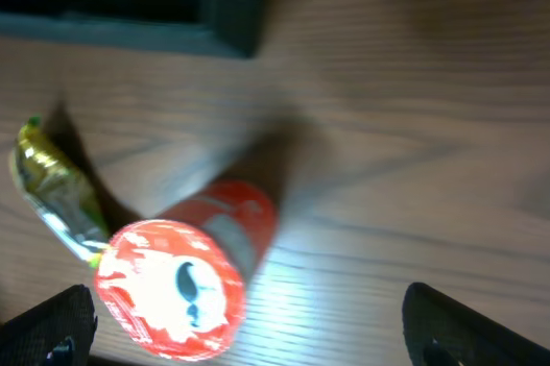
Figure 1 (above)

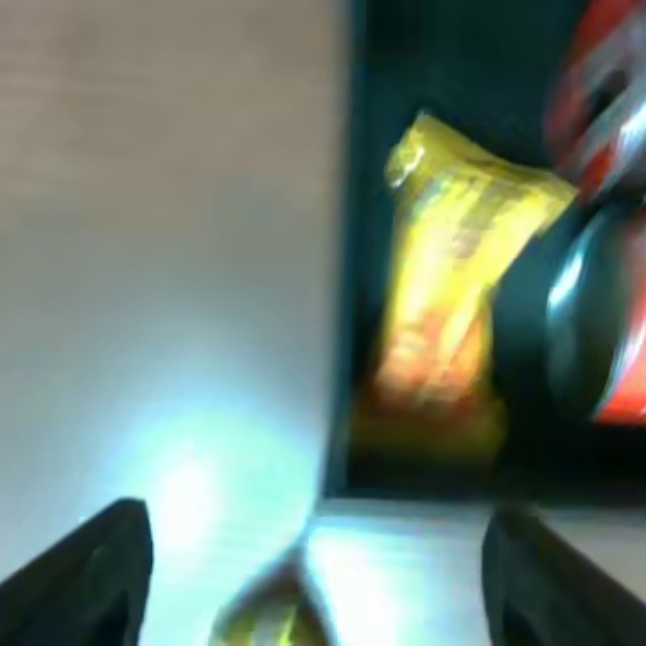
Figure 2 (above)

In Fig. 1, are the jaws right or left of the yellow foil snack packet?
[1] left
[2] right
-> [2] right
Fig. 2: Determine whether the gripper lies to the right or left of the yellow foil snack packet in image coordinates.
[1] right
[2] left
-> [2] left
